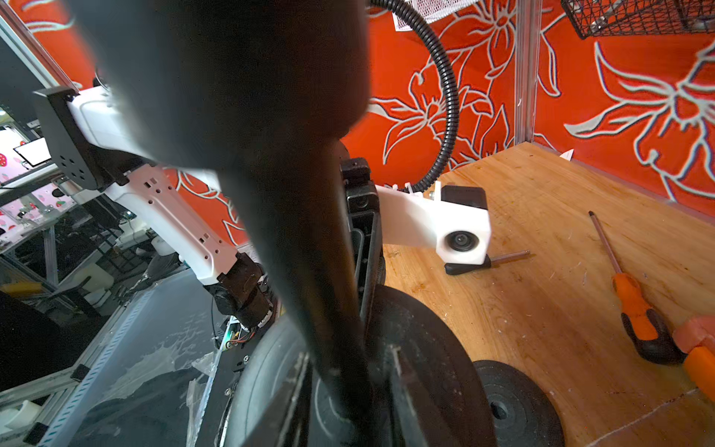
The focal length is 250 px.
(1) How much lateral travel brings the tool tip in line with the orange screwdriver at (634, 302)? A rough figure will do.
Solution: Right 35cm.
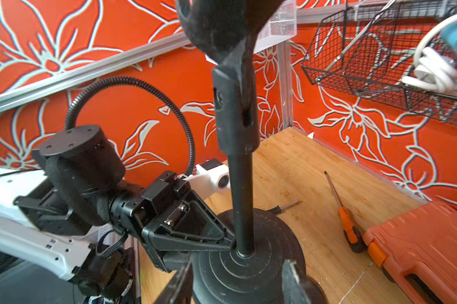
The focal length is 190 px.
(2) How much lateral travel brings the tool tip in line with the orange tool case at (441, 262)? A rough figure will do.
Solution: Right 36cm.
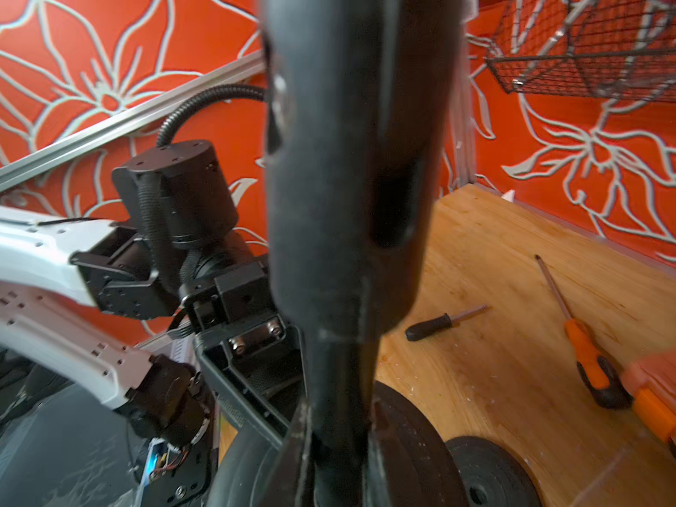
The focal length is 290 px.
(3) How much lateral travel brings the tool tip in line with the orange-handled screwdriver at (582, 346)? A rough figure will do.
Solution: Right 30cm.
